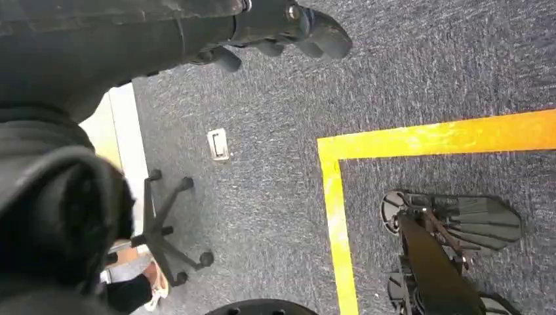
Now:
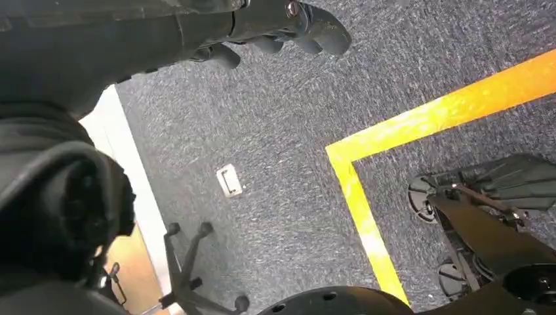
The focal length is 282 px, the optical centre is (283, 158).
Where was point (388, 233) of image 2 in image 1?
[354, 233]
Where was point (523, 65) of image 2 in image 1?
[520, 116]
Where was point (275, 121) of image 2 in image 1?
[275, 100]
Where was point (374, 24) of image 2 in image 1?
[395, 33]
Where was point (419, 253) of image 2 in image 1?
[377, 257]
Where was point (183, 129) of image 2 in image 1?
[183, 82]
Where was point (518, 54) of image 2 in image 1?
[519, 104]
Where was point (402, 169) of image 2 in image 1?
[382, 179]
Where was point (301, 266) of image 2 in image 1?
[269, 240]
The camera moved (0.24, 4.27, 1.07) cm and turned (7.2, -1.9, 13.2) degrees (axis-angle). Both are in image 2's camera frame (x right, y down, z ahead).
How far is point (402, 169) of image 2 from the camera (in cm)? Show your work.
Same point in image 1: (382, 179)
Lens distortion: small
Without the rotation = (382, 179) rotated by (-7.2, 1.9, -13.2) degrees = (400, 190)
Parallax in y = 190 - 169 = 21 px
Pixels from centre = 190 - 158 = 32 px
Depth = (focal length * move down - pixels from centre * move ahead) / parallax = (282 * 4.27 - 32 * 1.07) / 21 = (1204.14 - 34.24) / 21 = 1169.9 / 21 = 55.7 cm
